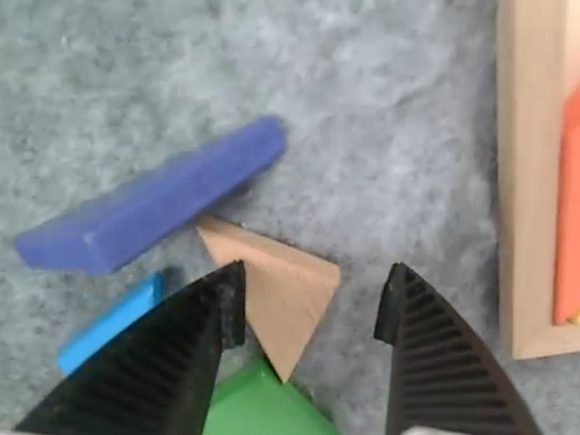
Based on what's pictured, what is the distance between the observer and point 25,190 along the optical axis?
116 millimetres

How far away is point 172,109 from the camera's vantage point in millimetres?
110

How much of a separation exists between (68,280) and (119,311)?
18mm

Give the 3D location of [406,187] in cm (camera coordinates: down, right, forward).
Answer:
(-0.7, 2.6, 12.2)

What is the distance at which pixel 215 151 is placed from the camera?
10.3 centimetres

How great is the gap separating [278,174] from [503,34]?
53 mm

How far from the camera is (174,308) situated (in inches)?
4.10

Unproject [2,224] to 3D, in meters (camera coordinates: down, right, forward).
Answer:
(0.002, -0.065, 0.119)

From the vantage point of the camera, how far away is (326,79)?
0.110 metres

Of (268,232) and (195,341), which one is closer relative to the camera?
(195,341)

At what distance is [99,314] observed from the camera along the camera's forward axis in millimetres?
132

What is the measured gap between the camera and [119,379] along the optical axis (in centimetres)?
8.8

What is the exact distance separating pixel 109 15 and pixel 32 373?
0.308 feet

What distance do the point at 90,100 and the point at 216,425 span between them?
87 mm

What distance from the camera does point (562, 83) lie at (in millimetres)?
107

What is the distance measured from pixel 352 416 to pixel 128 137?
0.098m

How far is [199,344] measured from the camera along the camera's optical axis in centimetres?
10.0

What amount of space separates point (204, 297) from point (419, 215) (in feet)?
0.174

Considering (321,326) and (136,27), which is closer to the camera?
(136,27)

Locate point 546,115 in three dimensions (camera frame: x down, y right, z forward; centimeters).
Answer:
(-2.1, 5.1, 10.9)
